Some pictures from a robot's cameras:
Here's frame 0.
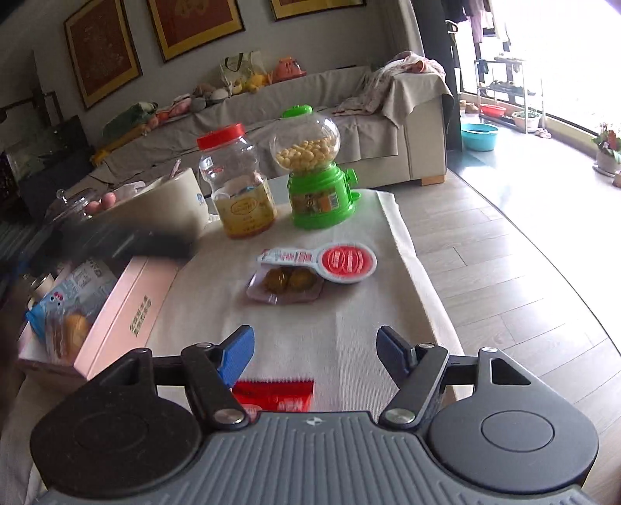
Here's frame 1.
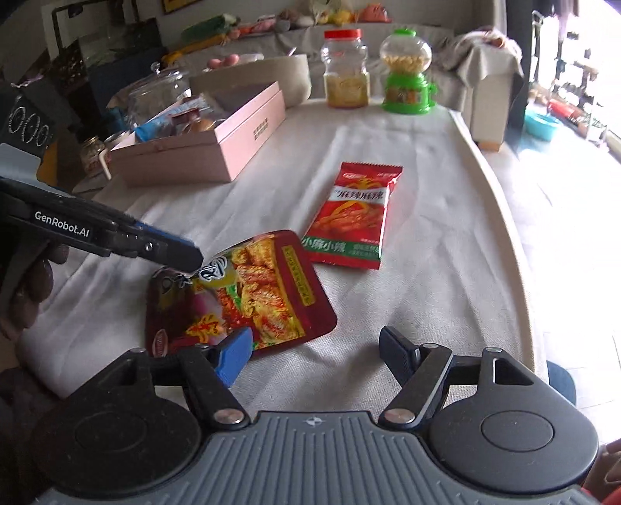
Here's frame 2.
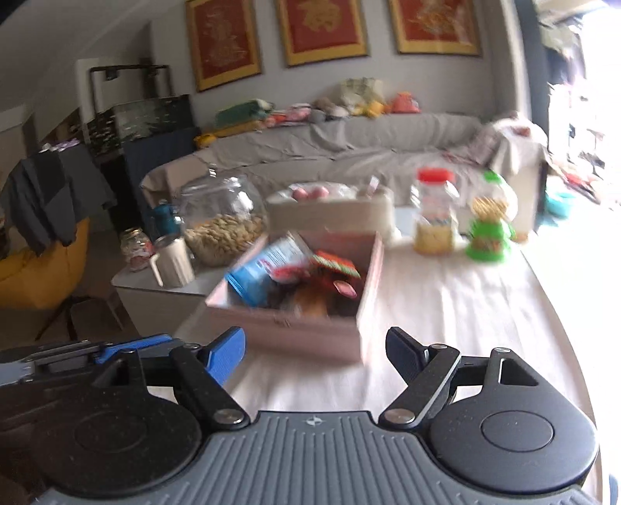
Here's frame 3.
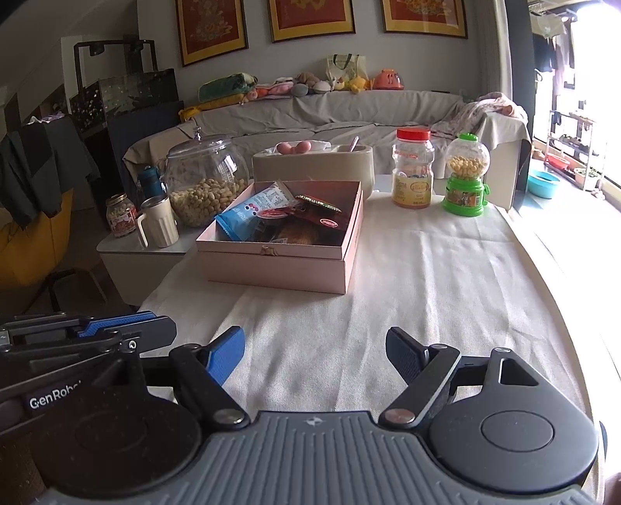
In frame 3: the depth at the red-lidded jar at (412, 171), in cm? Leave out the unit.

48.7

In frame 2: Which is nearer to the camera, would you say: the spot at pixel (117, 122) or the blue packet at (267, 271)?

blue packet at (267, 271)

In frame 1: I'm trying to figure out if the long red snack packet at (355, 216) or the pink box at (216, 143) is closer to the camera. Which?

long red snack packet

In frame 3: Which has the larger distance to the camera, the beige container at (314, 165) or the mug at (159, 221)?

mug

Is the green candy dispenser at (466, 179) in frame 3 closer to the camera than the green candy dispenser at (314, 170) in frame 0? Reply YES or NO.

NO

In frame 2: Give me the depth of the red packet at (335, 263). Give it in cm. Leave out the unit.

35.1

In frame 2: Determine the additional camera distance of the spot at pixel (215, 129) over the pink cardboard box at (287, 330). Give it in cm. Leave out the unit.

191.1

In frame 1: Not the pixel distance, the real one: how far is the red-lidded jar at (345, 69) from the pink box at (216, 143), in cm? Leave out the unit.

28.2

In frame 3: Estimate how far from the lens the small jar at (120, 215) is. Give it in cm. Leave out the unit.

85.1

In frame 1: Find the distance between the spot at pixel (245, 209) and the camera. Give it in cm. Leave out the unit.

26.6

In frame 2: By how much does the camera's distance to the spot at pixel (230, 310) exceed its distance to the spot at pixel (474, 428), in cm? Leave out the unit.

27.8

